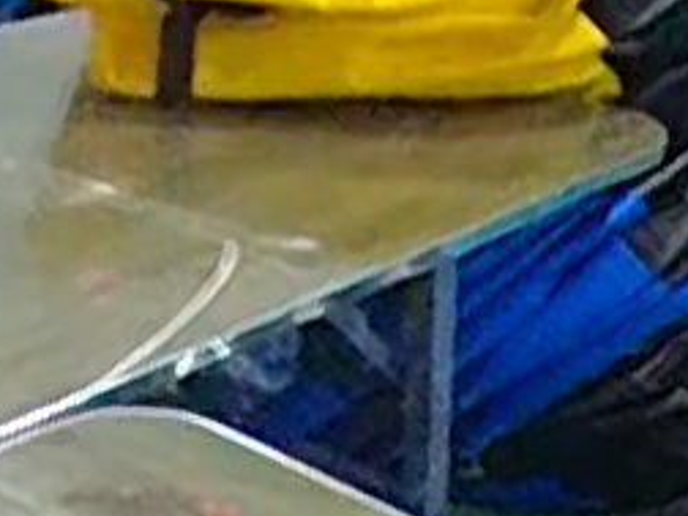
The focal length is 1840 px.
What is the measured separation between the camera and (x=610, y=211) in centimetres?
165.5

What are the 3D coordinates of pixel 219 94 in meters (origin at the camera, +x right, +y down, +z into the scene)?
(-0.105, -0.139, 1.566)

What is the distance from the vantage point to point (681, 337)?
1772mm

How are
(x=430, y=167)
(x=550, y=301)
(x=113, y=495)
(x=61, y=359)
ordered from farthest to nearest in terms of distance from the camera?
(x=550, y=301) → (x=430, y=167) → (x=61, y=359) → (x=113, y=495)

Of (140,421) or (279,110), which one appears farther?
(279,110)

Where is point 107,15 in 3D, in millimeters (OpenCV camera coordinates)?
(-204, -210, 1598)

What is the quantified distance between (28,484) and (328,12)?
0.67m

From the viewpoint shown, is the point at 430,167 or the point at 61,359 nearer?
the point at 61,359

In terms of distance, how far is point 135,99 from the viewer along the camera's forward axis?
61.59 inches

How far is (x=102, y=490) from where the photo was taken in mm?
945

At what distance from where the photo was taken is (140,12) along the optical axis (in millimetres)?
1596

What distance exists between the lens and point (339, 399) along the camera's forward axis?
151.6cm

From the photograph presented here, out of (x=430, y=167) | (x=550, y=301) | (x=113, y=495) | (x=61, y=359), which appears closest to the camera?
(x=113, y=495)

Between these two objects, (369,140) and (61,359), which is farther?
(369,140)

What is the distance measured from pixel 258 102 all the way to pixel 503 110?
212mm

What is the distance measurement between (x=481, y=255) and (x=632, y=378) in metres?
0.30

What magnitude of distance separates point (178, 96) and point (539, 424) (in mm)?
456

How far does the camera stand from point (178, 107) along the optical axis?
62.64 inches

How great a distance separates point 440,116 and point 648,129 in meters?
0.19

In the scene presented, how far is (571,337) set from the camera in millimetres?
1701

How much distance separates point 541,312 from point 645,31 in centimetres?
28.9

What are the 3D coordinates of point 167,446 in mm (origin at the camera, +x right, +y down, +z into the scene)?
(-93, 99, 973)

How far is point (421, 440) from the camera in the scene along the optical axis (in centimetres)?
154.5
